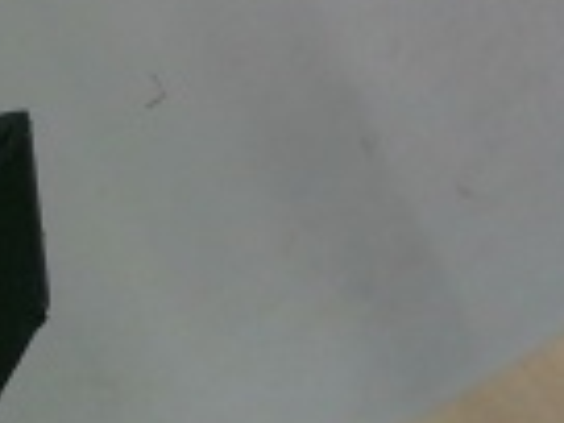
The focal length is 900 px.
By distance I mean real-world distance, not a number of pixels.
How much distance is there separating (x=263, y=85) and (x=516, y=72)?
62 millimetres

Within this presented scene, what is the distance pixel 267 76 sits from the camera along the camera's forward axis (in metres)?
0.217

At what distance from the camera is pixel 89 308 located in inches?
8.92

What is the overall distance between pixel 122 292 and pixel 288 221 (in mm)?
44

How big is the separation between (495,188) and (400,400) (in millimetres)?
57

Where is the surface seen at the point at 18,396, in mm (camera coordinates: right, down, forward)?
(-63, 44, 230)

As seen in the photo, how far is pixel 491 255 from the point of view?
223 millimetres

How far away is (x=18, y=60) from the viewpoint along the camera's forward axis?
21.8 cm

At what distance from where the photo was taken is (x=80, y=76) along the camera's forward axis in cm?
21.8

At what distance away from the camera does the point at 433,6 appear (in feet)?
0.702

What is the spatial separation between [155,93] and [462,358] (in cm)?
10.0

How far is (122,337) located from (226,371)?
26 millimetres

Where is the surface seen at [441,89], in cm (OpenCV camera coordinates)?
(3.9, -3.0, 21.7)

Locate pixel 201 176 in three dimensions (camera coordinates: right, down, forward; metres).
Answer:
(-0.019, -0.009, 0.221)

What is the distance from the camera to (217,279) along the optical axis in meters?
0.225

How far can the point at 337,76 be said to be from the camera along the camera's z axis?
8.54 inches

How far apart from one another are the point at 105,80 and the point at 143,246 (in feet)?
0.135

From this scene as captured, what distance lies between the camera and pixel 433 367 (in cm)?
22.7
